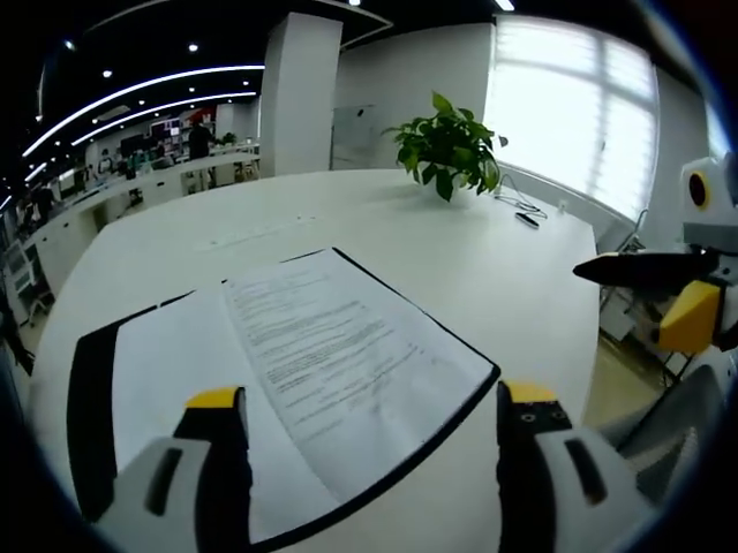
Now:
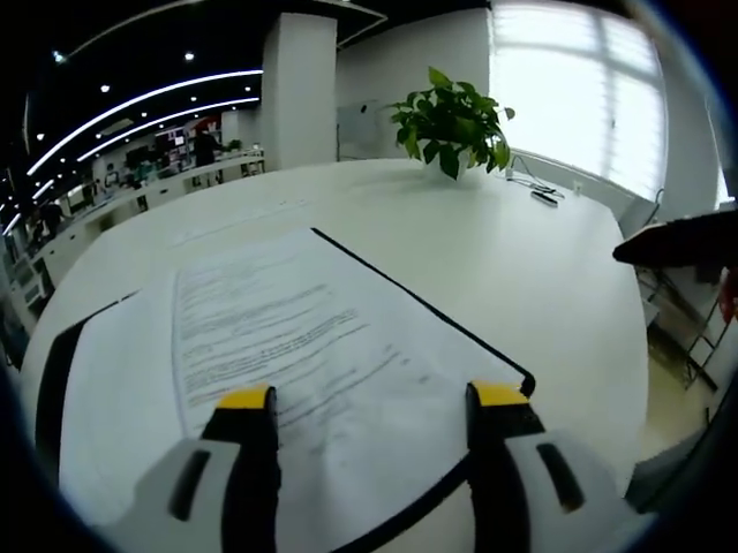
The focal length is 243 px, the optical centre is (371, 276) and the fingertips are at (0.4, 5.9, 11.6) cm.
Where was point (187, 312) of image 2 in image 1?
[251, 320]
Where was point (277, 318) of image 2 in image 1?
[328, 325]
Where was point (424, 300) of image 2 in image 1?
[430, 314]
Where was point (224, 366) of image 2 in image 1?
[297, 362]
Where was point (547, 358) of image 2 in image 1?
[520, 357]
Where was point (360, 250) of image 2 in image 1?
[374, 268]
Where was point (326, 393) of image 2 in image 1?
[374, 374]
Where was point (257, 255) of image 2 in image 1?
[294, 272]
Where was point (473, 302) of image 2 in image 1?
[463, 311]
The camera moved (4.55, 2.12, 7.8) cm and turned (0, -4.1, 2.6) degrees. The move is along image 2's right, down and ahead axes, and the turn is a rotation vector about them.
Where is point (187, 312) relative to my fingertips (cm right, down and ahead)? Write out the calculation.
Same point in image 1: (251, 320)
Lens distortion: too large to triangulate
Estimated depth: about 16.4 cm
Right of the camera: about -16.0 cm
Down from the camera: about 3.2 cm
Offset = (right, down, depth) - fingertips = (-16.0, 3.2, 16.4) - (0.4, 5.9, 11.6) = (-16.4, -2.7, 4.8) cm
Is that point where the fingertips would close? no
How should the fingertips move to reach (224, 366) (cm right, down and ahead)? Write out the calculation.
Same point in image 1: (297, 362)
Lens distortion: too large to triangulate
Estimated depth: about 12.6 cm
Right of the camera: about -9.4 cm
Down from the camera: about 5.8 cm
Offset = (right, down, depth) - fingertips = (-9.4, 5.8, 12.6) - (0.4, 5.9, 11.6) = (-9.8, -0.1, 1.0) cm
Is that point where the fingertips would close? no
